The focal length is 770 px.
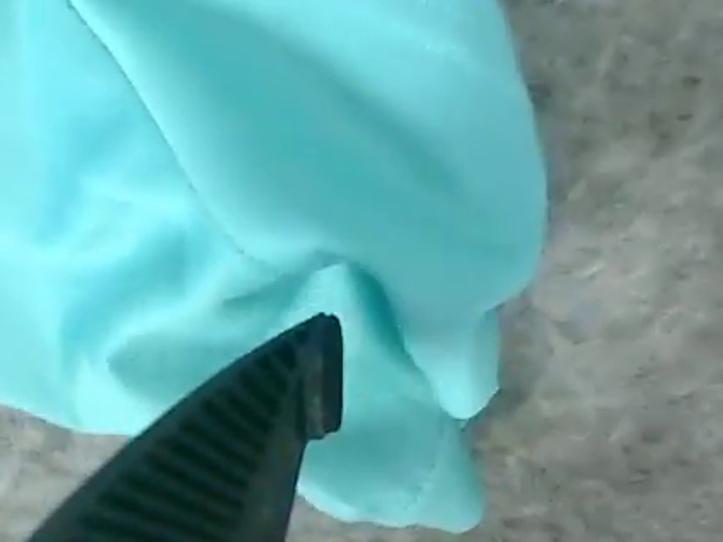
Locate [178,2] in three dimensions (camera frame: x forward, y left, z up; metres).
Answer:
(0.142, 0.034, 0.050)

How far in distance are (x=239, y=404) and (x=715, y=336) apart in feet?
0.445

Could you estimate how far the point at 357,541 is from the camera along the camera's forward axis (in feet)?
0.777

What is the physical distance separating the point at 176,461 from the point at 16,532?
0.583 ft

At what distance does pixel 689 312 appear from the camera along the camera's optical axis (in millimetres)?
189

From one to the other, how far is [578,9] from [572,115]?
2.3 cm

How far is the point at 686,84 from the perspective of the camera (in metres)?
0.160

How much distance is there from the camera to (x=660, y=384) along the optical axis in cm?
20.0

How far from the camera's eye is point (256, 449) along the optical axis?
10.1 cm

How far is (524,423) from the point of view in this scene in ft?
0.689

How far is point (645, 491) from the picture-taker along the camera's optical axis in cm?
22.0

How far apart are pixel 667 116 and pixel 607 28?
0.025 metres

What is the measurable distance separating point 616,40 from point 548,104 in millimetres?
19

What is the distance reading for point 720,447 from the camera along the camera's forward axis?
21.0 cm

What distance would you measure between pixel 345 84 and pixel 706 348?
117 mm

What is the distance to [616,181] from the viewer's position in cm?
17.3

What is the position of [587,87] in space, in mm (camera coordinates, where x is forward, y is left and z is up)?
(162, -49, 40)

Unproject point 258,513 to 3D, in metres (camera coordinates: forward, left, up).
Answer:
(0.094, 0.012, -0.029)
